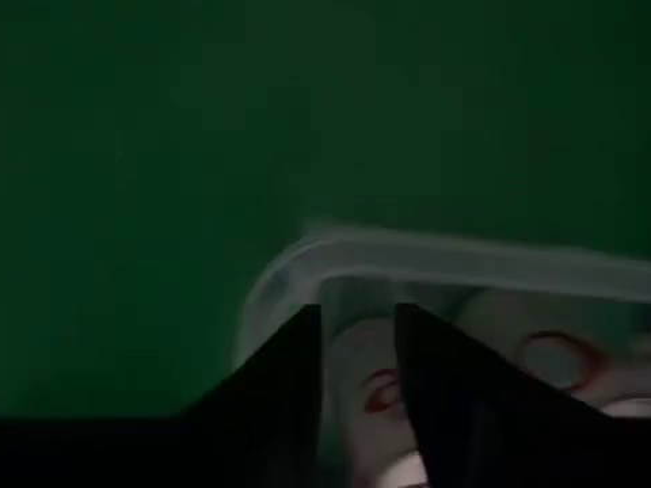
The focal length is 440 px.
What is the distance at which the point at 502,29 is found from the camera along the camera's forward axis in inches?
10.78

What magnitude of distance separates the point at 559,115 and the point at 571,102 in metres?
0.01

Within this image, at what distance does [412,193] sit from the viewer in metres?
0.29

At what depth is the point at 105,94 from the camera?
0.25m

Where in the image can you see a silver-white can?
(372, 387)

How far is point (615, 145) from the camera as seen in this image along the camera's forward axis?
0.30 m

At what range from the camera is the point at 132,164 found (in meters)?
0.26

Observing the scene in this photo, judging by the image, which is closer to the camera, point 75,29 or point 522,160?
point 75,29

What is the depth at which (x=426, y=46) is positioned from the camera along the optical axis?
271mm

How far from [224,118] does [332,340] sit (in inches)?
6.20

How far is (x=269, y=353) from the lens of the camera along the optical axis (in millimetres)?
77

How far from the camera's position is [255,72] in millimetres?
261

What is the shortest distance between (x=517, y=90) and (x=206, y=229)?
21.7 centimetres

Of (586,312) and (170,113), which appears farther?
(586,312)

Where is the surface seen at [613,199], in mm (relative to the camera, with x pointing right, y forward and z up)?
(201, 310, 31)

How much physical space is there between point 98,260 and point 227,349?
100 mm

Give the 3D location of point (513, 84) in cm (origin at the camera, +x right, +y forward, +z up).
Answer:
(11.9, 28.2, 10.2)
